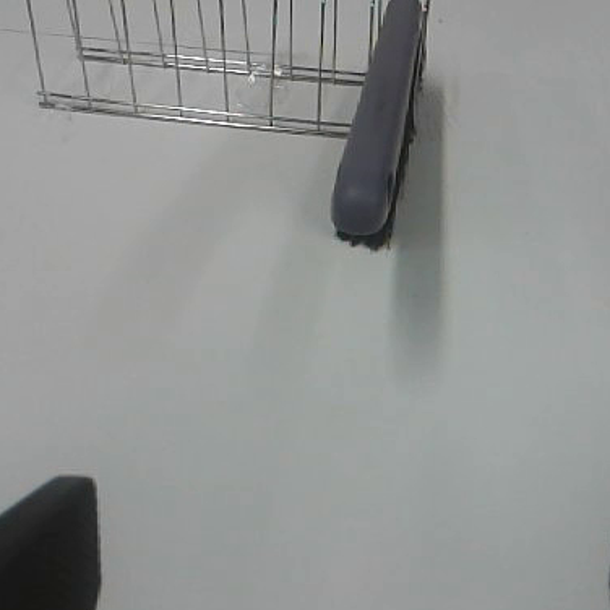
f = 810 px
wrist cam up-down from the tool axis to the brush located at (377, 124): up by 0.008 m
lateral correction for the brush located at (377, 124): right
